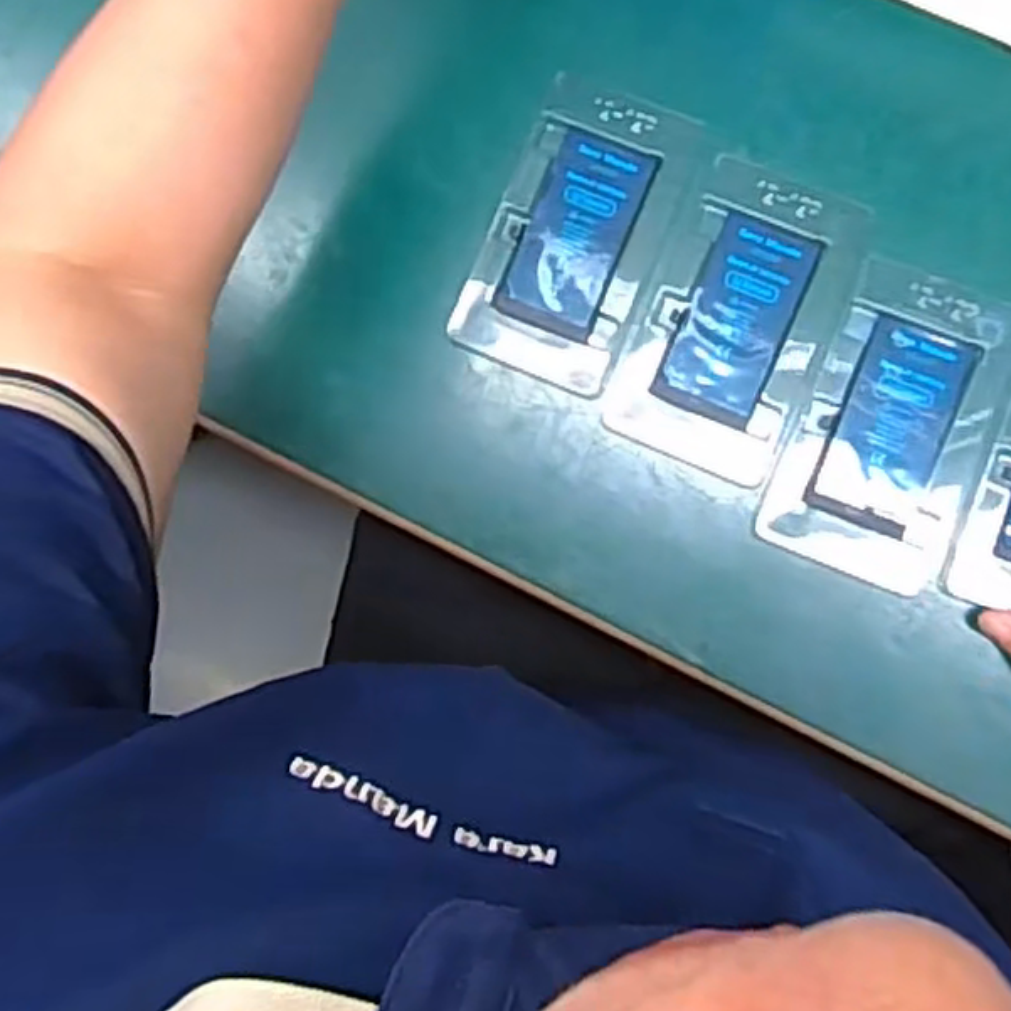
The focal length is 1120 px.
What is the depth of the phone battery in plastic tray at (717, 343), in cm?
48.0
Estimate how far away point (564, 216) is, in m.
0.490
